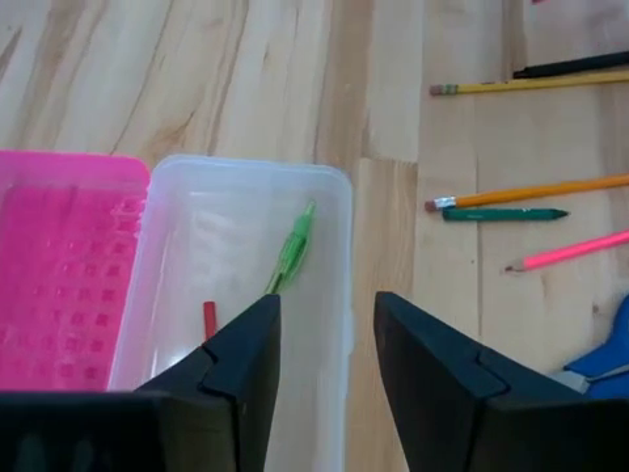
distance from the supply box at (x=249, y=249) to the pink lid at (x=19, y=274) is roughly 0.162 meters
The vector from the green pen at (x=294, y=249) to pixel (x=236, y=251) has a length of 0.041 meters.
Looking through the camera, the green pen at (x=294, y=249) is about 0.288 meters away.
From the viewpoint of this photo, the supply box at (x=249, y=249) is 0.293 meters away.
Relative to the camera, the pink lid at (x=19, y=274) sits at a depth of 0.283 meters.
In the real scene, pixel (x=17, y=106) and pixel (x=60, y=206) are separated by 0.109 meters, point to point.
